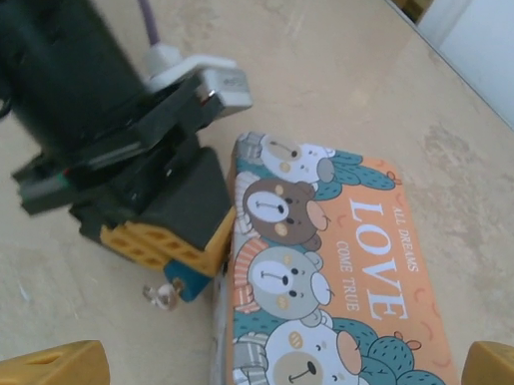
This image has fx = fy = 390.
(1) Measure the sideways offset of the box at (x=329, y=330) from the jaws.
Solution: 0.9 in right
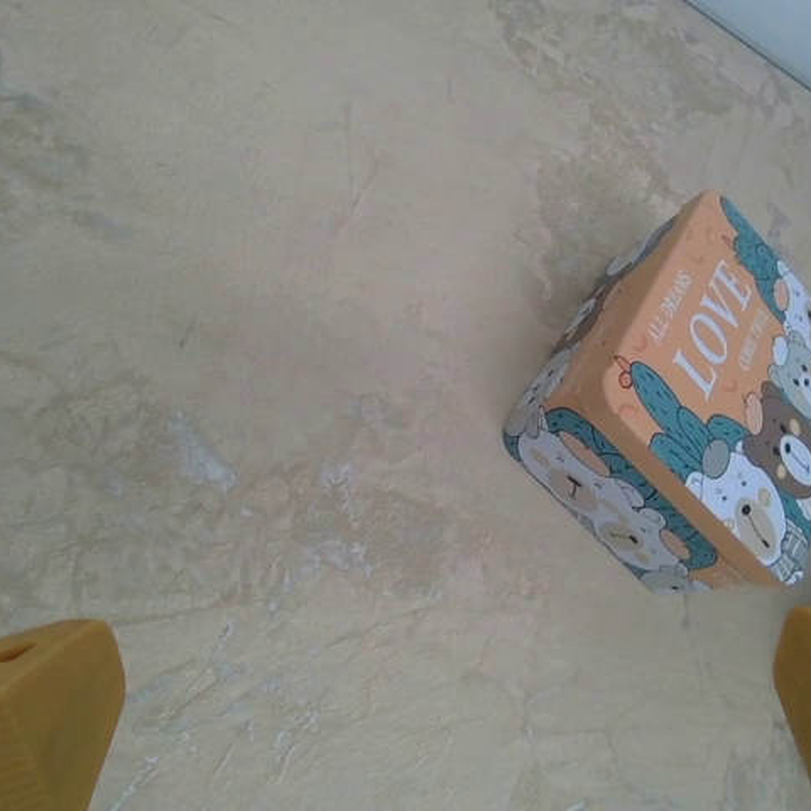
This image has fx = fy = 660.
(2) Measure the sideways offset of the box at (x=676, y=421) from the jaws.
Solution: 3.7 in right
